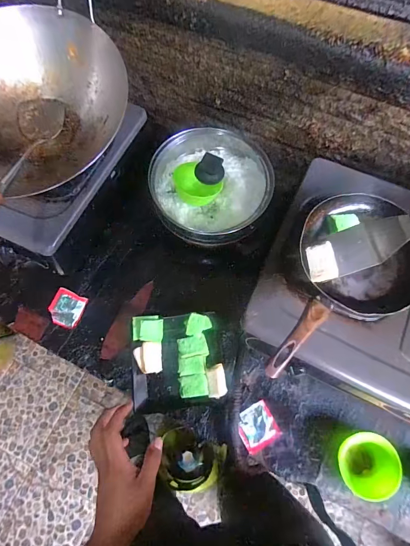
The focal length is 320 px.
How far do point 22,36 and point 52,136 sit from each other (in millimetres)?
206

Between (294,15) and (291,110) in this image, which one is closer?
(294,15)

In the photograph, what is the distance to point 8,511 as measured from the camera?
3.860 ft

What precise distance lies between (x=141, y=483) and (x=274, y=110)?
0.76 metres

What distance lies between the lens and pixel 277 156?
840 millimetres

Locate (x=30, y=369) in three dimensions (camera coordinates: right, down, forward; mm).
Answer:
(-724, 401, 1343)

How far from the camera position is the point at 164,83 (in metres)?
0.80

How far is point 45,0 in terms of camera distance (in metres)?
0.76

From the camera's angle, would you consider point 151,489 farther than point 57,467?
No

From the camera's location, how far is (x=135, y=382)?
27.55 inches

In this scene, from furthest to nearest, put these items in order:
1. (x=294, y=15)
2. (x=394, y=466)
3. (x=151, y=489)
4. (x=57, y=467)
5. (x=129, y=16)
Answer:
1. (x=57, y=467)
2. (x=129, y=16)
3. (x=394, y=466)
4. (x=294, y=15)
5. (x=151, y=489)

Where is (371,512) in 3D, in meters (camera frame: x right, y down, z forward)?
(0.322, 0.462, 0.625)

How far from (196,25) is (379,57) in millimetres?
349

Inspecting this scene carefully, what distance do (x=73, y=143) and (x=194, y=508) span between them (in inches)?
48.85

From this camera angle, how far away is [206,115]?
82.8cm

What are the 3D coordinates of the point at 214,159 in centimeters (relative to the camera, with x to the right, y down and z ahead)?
(1.9, -24.3, 69.0)

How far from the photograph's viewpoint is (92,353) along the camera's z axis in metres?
0.74

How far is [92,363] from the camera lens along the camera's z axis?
73.1cm

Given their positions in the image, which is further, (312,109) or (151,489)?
(312,109)

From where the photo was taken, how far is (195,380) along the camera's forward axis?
687 millimetres

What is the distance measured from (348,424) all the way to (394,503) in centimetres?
15.5

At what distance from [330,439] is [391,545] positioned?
2.716ft

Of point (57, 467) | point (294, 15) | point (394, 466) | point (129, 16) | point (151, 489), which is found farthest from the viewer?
point (57, 467)
